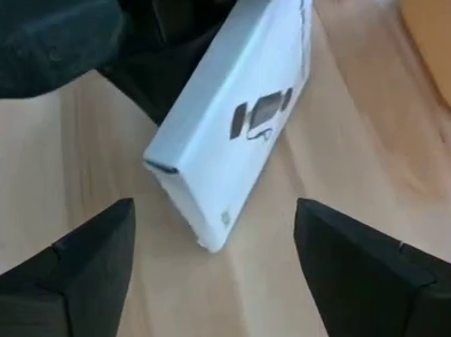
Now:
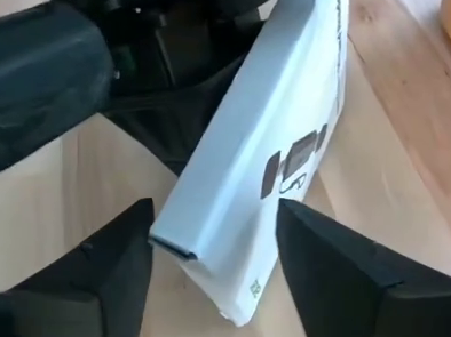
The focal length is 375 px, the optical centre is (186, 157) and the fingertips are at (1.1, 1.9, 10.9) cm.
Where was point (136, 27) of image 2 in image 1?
out of view
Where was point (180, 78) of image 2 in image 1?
[169, 38]
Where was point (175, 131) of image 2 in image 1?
[160, 88]
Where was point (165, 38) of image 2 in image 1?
[159, 6]
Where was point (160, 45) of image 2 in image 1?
[155, 11]
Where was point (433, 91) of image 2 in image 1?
[386, 67]
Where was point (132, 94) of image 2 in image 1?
[133, 52]
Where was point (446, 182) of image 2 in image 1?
[390, 141]
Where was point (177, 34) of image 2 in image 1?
[168, 4]
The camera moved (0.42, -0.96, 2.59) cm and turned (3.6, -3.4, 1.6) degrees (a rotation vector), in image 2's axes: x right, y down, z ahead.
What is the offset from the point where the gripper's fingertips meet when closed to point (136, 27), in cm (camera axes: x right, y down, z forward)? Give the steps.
In image 1: out of view, so can't triangulate
Depth ≈ 9.7 cm
Right of the camera = (x - centre x) * depth / focal length = (136 - 186) * 9.7 / 375 = -1.3 cm
Down from the camera = (y - centre y) * depth / focal length = (27 - 157) * 9.7 / 375 = -3.4 cm
Offset = (right, down, depth) - fingertips = (-1.3, -3.4, 9.7) - (1.1, 1.9, 10.9) = (-2.4, -5.3, -1.2) cm
Would closing now pinch that exact spot? no
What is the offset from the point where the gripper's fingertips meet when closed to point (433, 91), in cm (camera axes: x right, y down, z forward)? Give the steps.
In image 1: (386, 67)
Lens distortion: small
With the camera's turn undone = (386, 67) rotated by (-3.6, 3.4, -1.6) degrees = (410, 83)
Parallax in x = 410 - 433 = -23 px
Pixels from centre = 410 - 186 = 224 px
Depth = (focal length * move right - pixels from centre * move ahead) / parallax = (375 * 0.42 - 224 * 2.59) / (-23) = (157.5 - 580.16) / (-23) = -422.66 / (-23) = 18.4 cm
Right of the camera = (x - centre x) * depth / focal length = (433 - 186) * 18.4 / 375 = 12.1 cm
Down from the camera = (y - centre y) * depth / focal length = (91 - 157) * 18.4 / 375 = -3.2 cm
Offset = (right, down, depth) - fingertips = (12.1, -3.2, 18.4) - (1.1, 1.9, 10.9) = (11.0, -5.1, 7.5) cm
Would closing now pinch that exact spot? no
